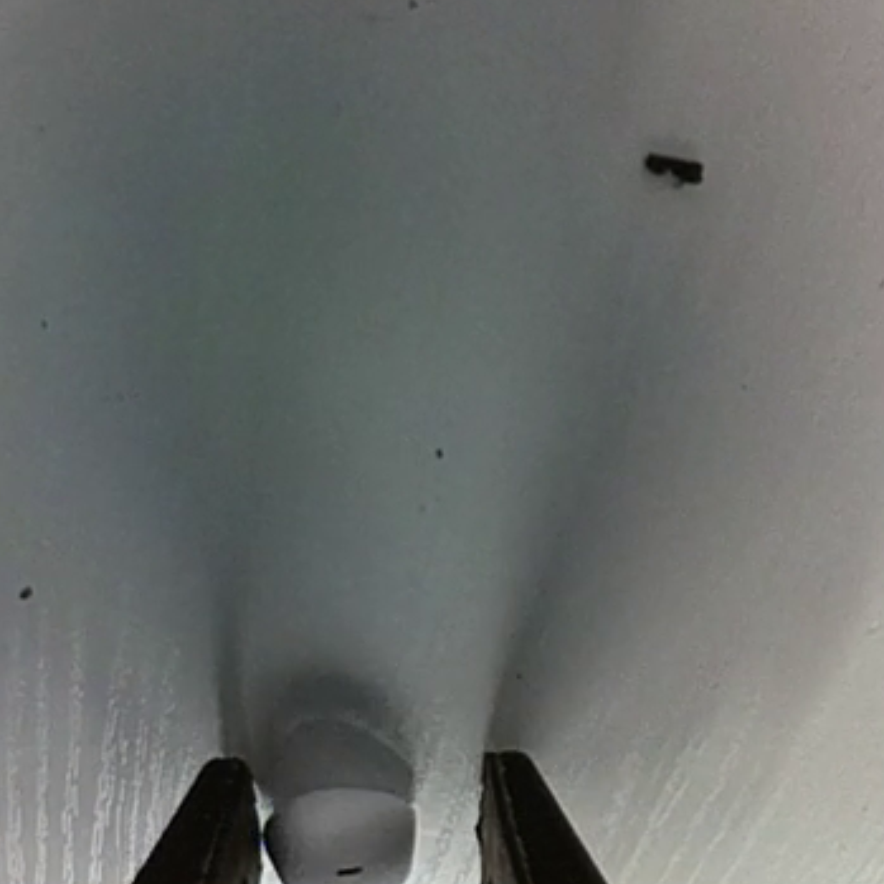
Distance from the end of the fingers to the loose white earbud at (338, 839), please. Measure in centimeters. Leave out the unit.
0.8
